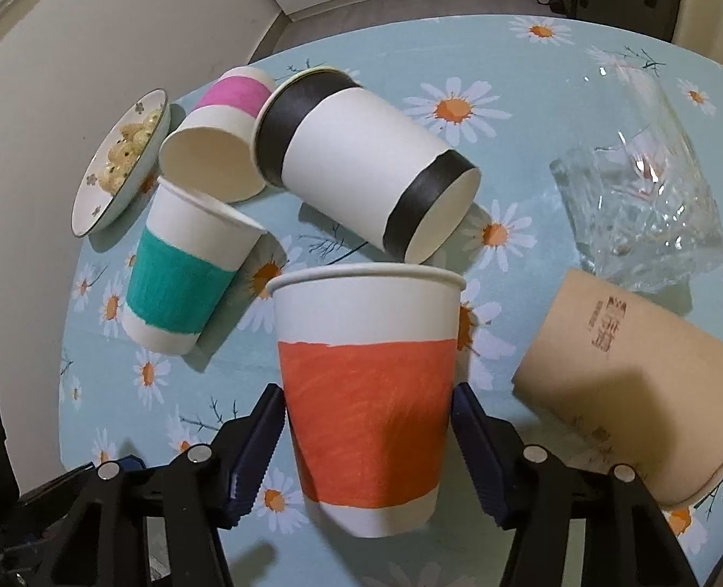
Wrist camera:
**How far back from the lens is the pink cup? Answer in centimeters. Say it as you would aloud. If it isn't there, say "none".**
Sixteen centimetres.

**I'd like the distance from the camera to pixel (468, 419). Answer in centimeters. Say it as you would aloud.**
Nine centimetres.

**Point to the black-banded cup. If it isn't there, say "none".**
(369, 162)

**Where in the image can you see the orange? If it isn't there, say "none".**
none

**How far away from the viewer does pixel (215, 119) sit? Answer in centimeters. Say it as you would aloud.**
Sixteen centimetres.

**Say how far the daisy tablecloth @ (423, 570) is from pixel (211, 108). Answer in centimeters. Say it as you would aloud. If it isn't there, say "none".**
Twenty-nine centimetres.

